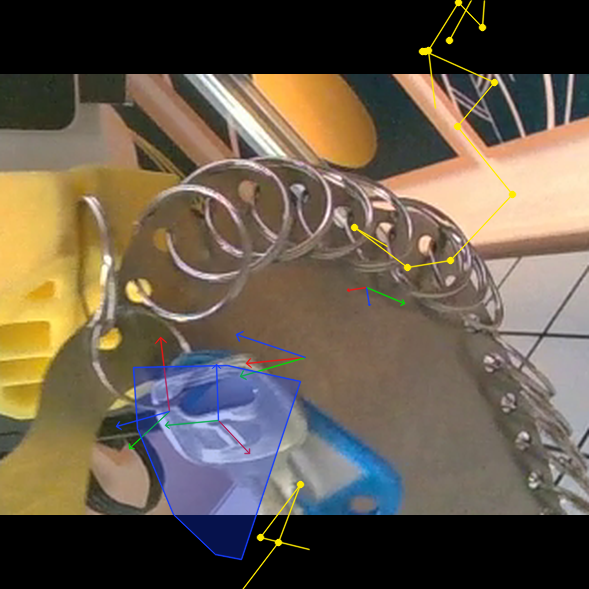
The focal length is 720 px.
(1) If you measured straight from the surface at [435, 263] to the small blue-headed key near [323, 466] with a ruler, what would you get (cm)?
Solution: 4.4 centimetres
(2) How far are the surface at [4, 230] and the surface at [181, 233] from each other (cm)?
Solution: 3.1 centimetres
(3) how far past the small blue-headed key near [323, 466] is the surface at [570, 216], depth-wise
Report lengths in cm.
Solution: 53.1 centimetres
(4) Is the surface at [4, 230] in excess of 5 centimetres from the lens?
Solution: yes
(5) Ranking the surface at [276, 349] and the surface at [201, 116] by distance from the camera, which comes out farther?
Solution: the surface at [201, 116]
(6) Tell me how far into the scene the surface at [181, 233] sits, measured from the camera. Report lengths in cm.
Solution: 12.7 centimetres
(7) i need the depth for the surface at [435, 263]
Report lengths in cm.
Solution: 13.7 centimetres
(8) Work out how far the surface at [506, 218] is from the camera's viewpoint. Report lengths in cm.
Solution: 73.0 centimetres
